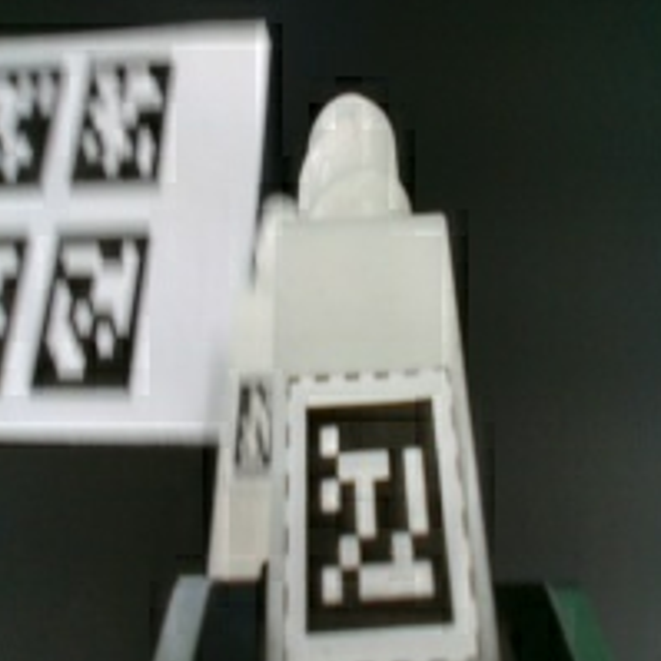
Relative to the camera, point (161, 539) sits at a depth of 207 millimetres.
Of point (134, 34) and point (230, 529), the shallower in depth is point (230, 529).
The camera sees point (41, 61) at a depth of 291 millimetres.
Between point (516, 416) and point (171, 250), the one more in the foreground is point (516, 416).
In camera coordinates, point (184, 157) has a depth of 260 millimetres.
